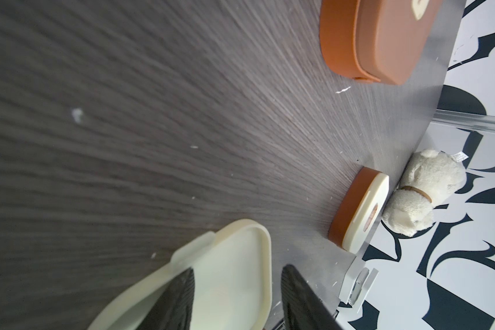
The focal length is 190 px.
Work out how far the lid at column 227, row 256 is from the camera's viewpoint. Use cm. 11.4 cm.
Hey, is the hand aimed at the lid at column 227, row 256 to within about 2 cm? Yes.
